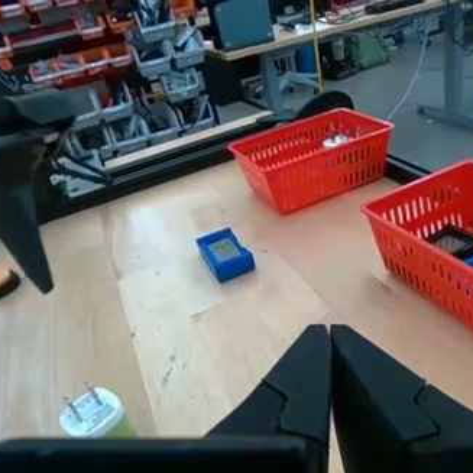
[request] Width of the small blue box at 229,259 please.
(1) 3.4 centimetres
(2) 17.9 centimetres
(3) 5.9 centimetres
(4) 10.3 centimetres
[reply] 1
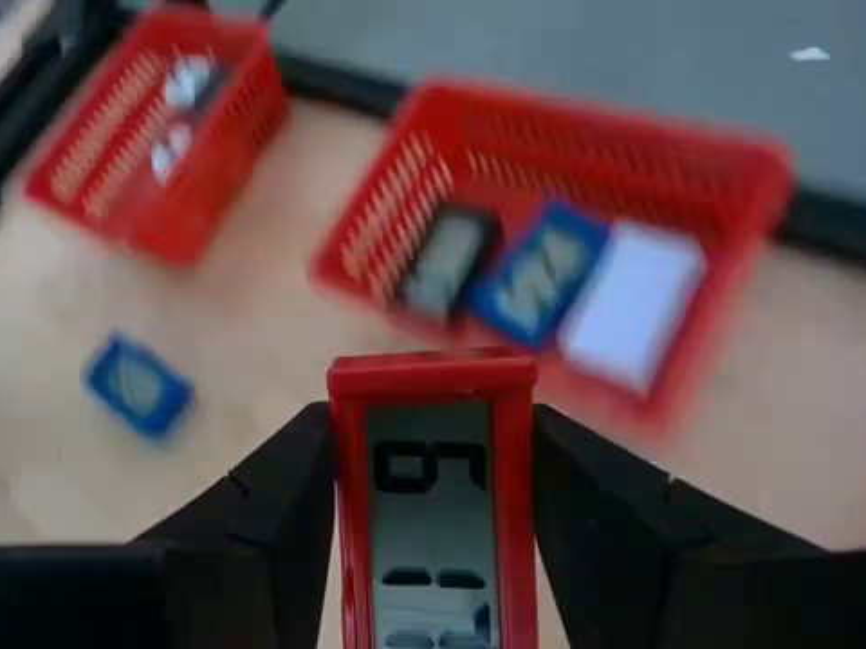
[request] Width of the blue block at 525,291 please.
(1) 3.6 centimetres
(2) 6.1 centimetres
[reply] 1
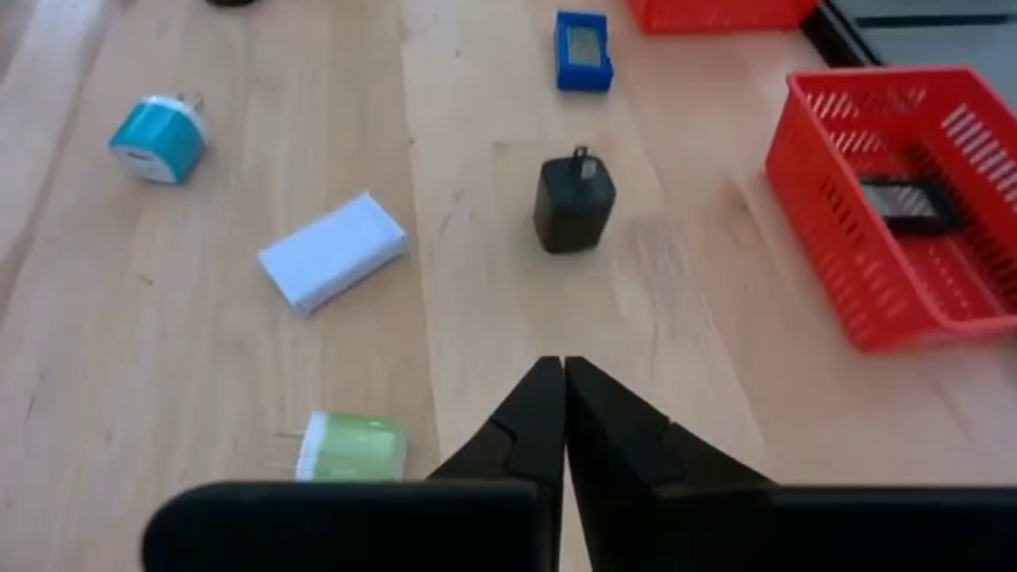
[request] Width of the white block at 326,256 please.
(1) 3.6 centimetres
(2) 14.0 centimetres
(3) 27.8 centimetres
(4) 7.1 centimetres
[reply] 1
